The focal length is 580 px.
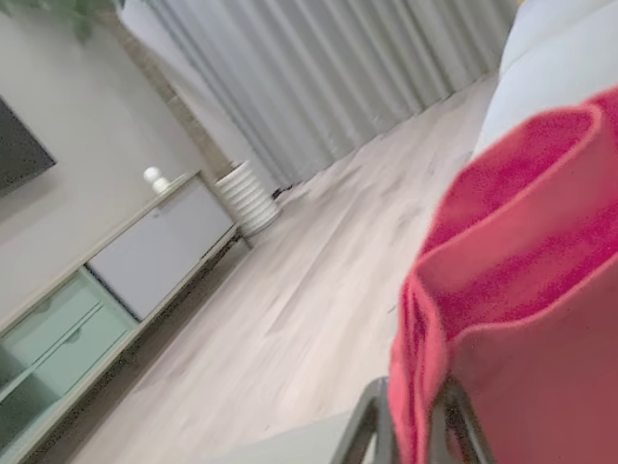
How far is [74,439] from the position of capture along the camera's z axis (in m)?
2.295

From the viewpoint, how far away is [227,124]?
13.756 ft

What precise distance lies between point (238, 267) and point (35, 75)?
1299 millimetres

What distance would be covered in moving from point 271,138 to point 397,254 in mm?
2505

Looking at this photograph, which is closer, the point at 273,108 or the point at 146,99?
the point at 146,99

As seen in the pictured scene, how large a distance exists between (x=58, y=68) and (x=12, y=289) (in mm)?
1266

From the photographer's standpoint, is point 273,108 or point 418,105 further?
point 273,108

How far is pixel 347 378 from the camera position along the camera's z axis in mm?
1336

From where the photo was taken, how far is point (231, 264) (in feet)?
10.685

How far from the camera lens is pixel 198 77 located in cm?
420.3

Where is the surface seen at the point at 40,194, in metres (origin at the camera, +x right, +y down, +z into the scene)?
(-1.183, -0.145, 2.879)

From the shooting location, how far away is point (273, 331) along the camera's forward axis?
1.945m

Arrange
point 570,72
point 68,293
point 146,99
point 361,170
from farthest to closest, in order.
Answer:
point 146,99 → point 361,170 → point 68,293 → point 570,72

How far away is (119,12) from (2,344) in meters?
2.004

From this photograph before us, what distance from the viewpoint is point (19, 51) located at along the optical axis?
10.394 ft

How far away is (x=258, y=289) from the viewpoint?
98.33 inches

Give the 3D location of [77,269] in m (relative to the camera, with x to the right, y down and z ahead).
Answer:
(-0.888, 0.156, 2.424)

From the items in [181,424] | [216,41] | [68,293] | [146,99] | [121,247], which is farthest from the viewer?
[216,41]

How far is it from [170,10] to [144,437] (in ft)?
9.813

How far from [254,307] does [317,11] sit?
7.012 feet

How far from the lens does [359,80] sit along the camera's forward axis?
381.8 cm

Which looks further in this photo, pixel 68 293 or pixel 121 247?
pixel 121 247

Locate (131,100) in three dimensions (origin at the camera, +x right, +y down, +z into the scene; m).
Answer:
(-0.959, -0.697, 3.586)
